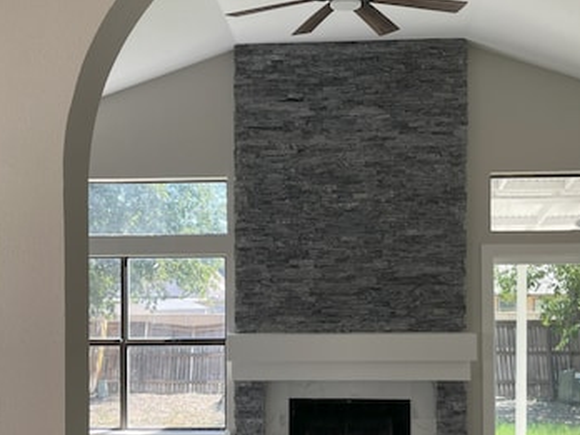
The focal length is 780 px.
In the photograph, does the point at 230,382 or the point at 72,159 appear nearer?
the point at 72,159

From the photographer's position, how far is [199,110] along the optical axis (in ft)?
21.3

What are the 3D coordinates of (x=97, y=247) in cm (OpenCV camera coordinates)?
(-160, 25, 646)

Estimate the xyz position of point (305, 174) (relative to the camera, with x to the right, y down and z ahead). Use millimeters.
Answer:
(127, -342, 6307)

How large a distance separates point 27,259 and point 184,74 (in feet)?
15.2

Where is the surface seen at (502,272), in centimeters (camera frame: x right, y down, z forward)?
(172, 45, 630)

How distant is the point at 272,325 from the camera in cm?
619

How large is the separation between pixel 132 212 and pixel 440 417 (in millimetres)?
3031

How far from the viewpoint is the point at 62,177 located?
6.97 ft

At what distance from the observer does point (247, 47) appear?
6.47 m

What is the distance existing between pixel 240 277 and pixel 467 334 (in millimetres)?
1843

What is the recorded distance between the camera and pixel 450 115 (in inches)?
248

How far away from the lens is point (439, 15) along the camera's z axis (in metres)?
5.75

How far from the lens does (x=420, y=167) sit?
627cm

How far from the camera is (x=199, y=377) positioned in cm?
642

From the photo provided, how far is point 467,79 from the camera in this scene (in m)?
6.38

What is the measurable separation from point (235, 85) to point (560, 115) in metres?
2.61

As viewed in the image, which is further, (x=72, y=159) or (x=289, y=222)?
(x=289, y=222)

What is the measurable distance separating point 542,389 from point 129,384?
341cm

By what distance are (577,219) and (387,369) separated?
1968mm
